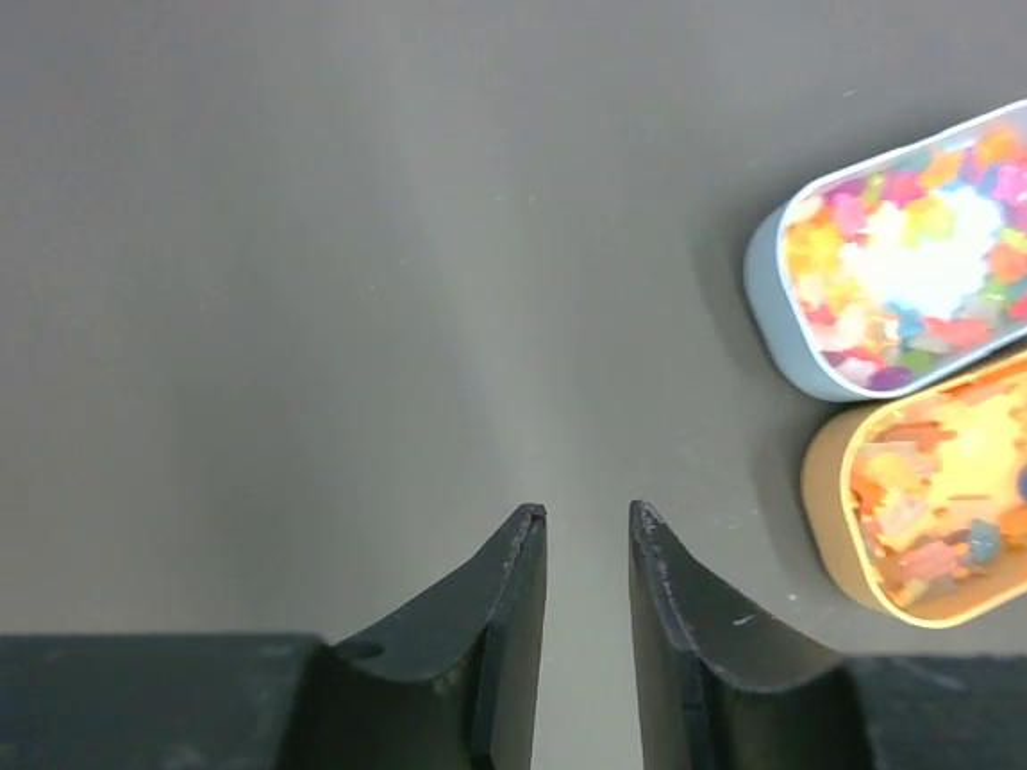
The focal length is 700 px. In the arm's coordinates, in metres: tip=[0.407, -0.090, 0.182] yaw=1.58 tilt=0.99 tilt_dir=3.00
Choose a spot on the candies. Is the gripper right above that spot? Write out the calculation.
Candies: pixel (1010, 188)
Going straight down, the gripper lands at: (509, 512)
Offset right in the image ≈ 0.257 m
Offset up in the image ≈ 0.164 m
Image right, in the arm's axes = (cos(yaw), sin(yaw)) = (cos(1.58), sin(1.58)) = (-0.009, 1.000)
Image up, in the arm's axes = (-sin(yaw), cos(yaw)) = (-1.000, -0.009)
Move = offset right × image right + offset up × image up = 0.257 × (-0.009, 1.000) + 0.164 × (-1.000, -0.009) = (-0.166, 0.256) m
Target = tip + move = (0.407, -0.090) + (-0.166, 0.256) = (0.241, 0.166) m
Length of the move = √((-0.166)² + 0.256²) = 0.305 m
Lined up (within 0.02 m)? 0.305 ≥ 0.02, so no
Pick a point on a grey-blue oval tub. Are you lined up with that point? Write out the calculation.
Grey-blue oval tub: pixel (768, 295)
Going straight down, the gripper lands at: (509, 512)
Offset right in the image ≈ 0.113 m
Offset up in the image ≈ 0.096 m
Image right, in the arm's axes = (cos(yaw), sin(yaw)) = (cos(1.58), sin(1.58)) = (-0.009, 1.000)
Image up, in the arm's axes = (-sin(yaw), cos(yaw)) = (-1.000, -0.009)
Move = offset right × image right + offset up × image up = 0.113 × (-0.009, 1.000) + 0.096 × (-1.000, -0.009) = (-0.097, 0.112) m
Target = tip + move = (0.407, -0.090) + (-0.097, 0.112) = (0.310, 0.022) m
Length of the move = √((-0.097)² + 0.112²) = 0.148 m
Lined up (within 0.02 m)? 0.148 ≥ 0.02, so no
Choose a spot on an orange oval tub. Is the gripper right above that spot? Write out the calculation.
Orange oval tub: pixel (818, 510)
Going straight down, the gripper lands at: (509, 512)
Offset right in the image ≈ 0.141 m
Offset up in the image ≈ 0.000 m
Image right, in the arm's axes = (cos(yaw), sin(yaw)) = (cos(1.58), sin(1.58)) = (-0.009, 1.000)
Image up, in the arm's axes = (-sin(yaw), cos(yaw)) = (-1.000, -0.009)
Move = offset right × image right + offset up × image up = 0.141 × (-0.009, 1.000) + 0.000 × (-1.000, -0.009) = (-0.001, 0.141) m
Target = tip + move = (0.407, -0.090) + (-0.001, 0.141) = (0.406, 0.051) m
Length of the move = √((-0.001)² + 0.141²) = 0.141 m
Lined up (within 0.02 m)? 0.141 ≥ 0.02, so no
